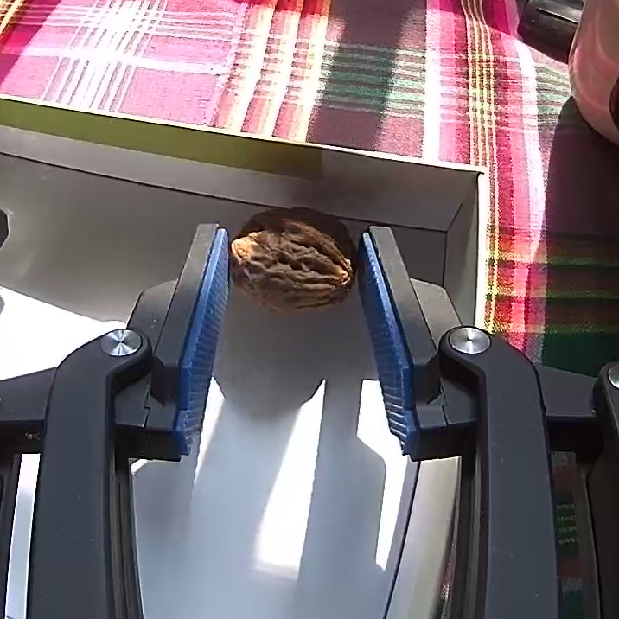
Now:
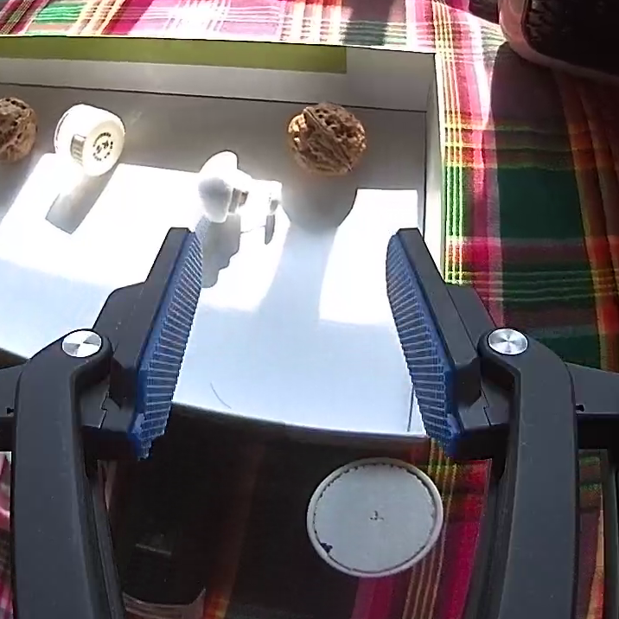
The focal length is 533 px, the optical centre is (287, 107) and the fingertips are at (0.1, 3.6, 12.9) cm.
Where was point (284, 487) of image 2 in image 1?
out of view
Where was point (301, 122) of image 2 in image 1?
[253, 249]
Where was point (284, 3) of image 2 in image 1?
[244, 7]
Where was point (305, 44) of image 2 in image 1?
[263, 132]
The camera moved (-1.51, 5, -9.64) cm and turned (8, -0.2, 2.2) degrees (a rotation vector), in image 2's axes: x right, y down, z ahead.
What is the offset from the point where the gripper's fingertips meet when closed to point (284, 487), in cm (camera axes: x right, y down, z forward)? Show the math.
Match in image 1: out of view, so can't triangulate
Estimated depth ≈ 13.4 cm
Right of the camera ≈ -0.1 cm
Down from the camera ≈ 11.7 cm
From the fingertips = (right, down, depth) − fingertips = (-0.1, 11.7, 13.4) − (0.1, 3.6, 12.9) = (-0.2, 8.1, 0.5) cm
Between the fingers? no
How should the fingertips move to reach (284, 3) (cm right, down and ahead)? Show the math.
Match in image 1: (244, 7)
Lens distortion: small
Without the rotation = (244, 7) rotated by (-8, 0.2, -2.2) degrees = (244, 84)
Shift in y = 84 − 3 = 81 px
Pixels from centre = 84 − 107 = -23 px
Depth = (focal length × move down − pixels from centre × move ahead) ÷ shift = (533 × 5 − (-23) × (-9.64)) ÷ 81 = (2665 − 221.72) ÷ 81 = 2443.28 ÷ 81 = 30.2 cm
Right of the camera = (x − centre x) × depth ÷ focal length = (284 − 287) × 30.2 ÷ 533 = -0.2 cm
Down from the camera = (y − centre y) × depth ÷ focal length = (3 − 107) × 30.2 ÷ 533 = -5.9 cm
From the fingertips = (right, down, depth) − fingertips = (-0.2, -5.9, 30.2) − (0.1, 3.6, 12.9) = (-0.3, -9.5, 17.3) cm
Between the fingers? no
